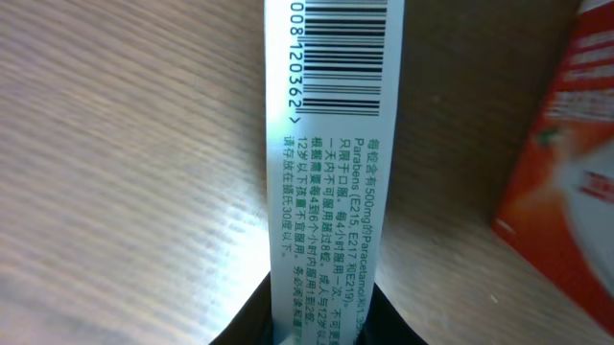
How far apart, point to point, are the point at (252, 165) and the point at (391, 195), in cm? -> 5.4
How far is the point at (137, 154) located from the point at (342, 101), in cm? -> 10.0
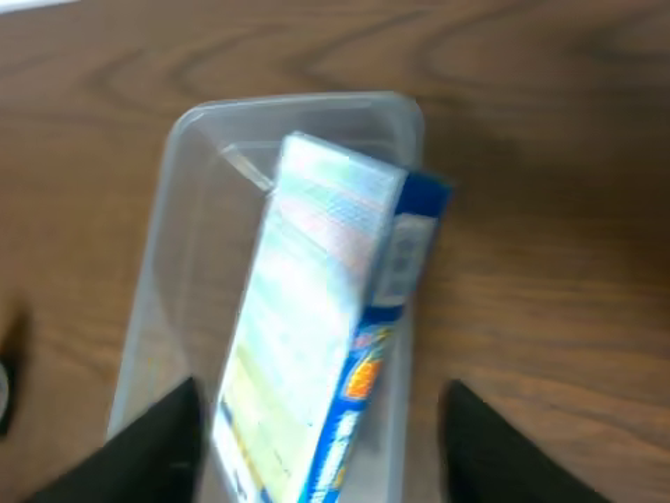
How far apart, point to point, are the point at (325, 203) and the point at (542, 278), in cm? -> 14.5
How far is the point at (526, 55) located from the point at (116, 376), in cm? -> 36.3
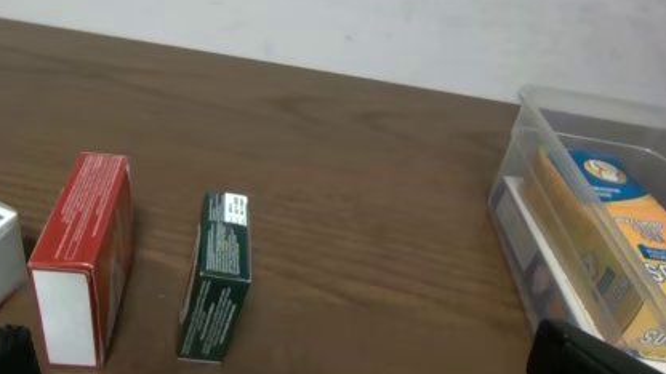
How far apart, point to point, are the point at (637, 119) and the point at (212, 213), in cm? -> 31.8
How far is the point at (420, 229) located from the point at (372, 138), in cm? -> 12.9
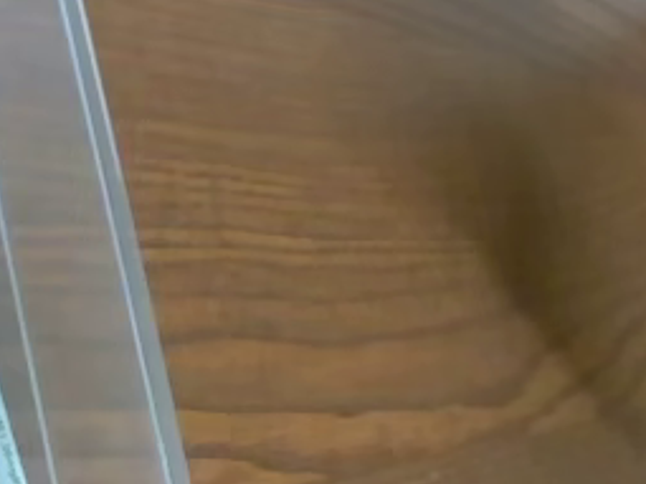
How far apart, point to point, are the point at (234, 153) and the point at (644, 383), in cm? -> 29.9
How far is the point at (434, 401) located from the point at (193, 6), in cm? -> 18.2
